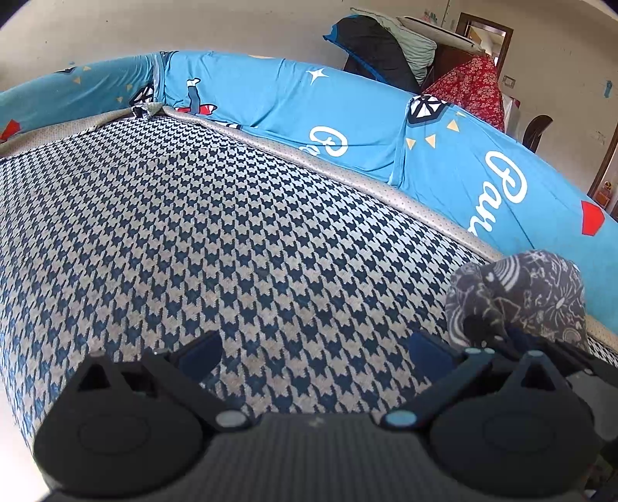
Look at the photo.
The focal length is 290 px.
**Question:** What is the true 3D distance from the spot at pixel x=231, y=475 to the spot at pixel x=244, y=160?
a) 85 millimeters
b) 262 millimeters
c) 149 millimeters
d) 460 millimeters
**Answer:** d) 460 millimeters

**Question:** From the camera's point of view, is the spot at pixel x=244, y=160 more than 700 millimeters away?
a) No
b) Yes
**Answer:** a) No

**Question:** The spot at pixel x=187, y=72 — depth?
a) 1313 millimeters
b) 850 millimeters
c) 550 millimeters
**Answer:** c) 550 millimeters

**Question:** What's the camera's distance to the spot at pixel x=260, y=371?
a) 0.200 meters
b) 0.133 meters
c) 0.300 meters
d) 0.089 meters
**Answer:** a) 0.200 meters

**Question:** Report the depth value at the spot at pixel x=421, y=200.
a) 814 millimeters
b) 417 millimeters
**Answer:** b) 417 millimeters

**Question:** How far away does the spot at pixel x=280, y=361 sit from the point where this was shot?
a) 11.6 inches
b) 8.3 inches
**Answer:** b) 8.3 inches

